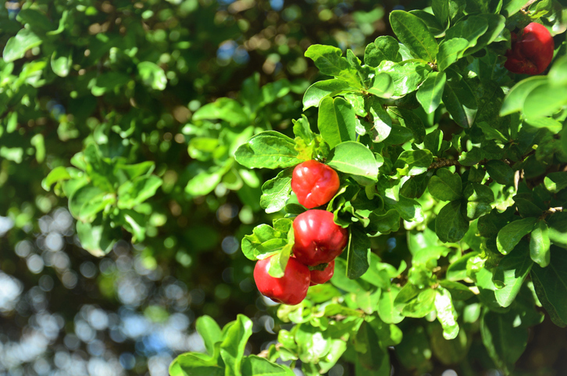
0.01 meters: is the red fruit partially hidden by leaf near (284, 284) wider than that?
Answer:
yes
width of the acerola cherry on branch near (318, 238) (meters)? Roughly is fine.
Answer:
0.02 meters
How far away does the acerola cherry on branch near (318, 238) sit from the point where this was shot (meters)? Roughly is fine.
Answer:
0.19 meters
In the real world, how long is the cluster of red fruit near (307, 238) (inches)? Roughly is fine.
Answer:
2 inches
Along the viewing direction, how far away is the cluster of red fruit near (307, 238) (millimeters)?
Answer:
188 millimeters
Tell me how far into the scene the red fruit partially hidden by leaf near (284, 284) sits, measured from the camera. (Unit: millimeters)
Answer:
200 millimeters
